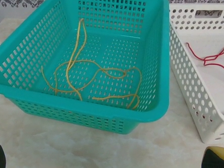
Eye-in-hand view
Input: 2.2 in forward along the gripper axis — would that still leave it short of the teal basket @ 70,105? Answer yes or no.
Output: Yes
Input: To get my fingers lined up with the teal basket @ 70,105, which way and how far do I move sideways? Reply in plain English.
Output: Taken left-right from the claw, the teal basket @ 70,105 is located 0.039 m to the left.
